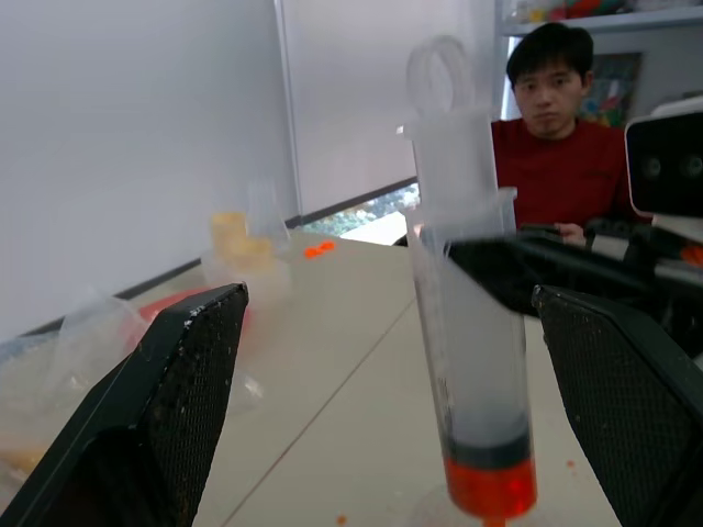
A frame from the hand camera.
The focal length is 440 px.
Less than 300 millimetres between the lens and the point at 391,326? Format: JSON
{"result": false}
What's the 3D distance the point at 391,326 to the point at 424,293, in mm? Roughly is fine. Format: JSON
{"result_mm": 390}
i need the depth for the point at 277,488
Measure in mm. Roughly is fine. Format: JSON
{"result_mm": 336}
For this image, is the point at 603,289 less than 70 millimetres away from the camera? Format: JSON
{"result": false}
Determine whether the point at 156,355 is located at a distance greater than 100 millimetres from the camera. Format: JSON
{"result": false}
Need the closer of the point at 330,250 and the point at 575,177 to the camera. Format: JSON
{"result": "point at 330,250"}
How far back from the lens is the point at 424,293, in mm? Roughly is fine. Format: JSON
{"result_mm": 160}
